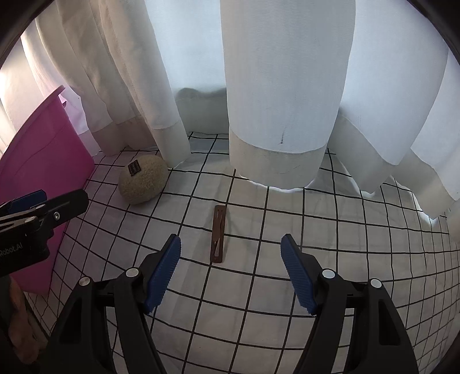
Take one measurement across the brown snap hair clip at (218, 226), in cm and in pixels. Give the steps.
Real size: about 7.0 cm
Opposite edges: (215, 263), (220, 204)
Apparent size = sqrt((220 - 215)^2 + (263 - 204)^2) = 59 px
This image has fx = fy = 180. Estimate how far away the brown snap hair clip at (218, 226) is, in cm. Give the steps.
Depth = focal length * real size / apparent size = 180 * 7.0 / 59 = 21.4 cm
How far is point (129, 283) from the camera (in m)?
0.064
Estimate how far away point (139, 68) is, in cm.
12.7
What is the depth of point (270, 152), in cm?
17.5
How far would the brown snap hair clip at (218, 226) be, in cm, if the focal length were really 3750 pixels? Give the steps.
Depth = focal length * real size / apparent size = 3750 * 7.0 / 59 = 444.9 cm
